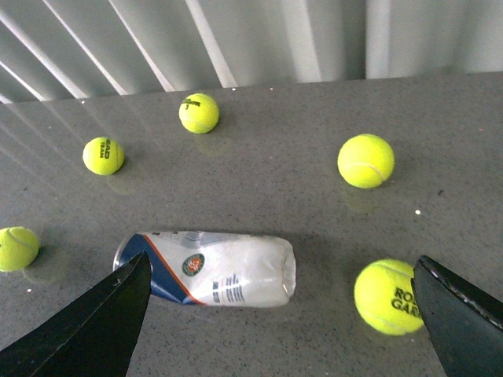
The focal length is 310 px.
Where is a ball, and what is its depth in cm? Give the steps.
Pixel: (365, 161)
Edges: (338, 161), (394, 161)
Size in the image = 394 − 338 = 56 px
Actual size ≈ 6.6 cm
Depth = focal length × actual size ÷ size in the image = 310 × 6.6 ÷ 56 = 36.5 cm
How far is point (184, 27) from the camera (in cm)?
58.5
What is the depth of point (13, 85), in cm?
84.1
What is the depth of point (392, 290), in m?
0.28
